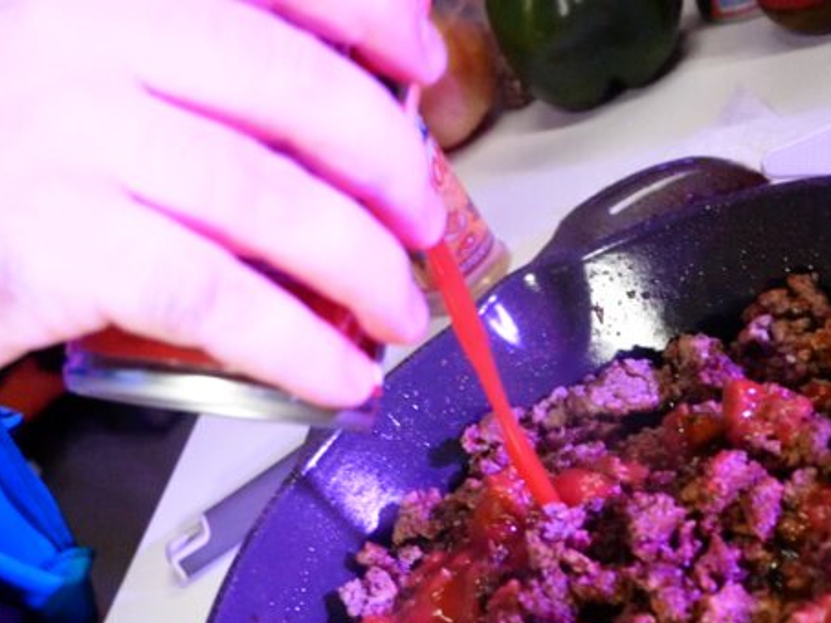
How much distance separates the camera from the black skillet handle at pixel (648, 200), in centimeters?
67 cm
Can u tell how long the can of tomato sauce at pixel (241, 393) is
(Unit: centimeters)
11 cm
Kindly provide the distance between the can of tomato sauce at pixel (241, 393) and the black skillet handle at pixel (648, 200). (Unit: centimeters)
32 cm
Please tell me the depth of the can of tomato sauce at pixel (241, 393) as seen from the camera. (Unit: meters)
0.40 m
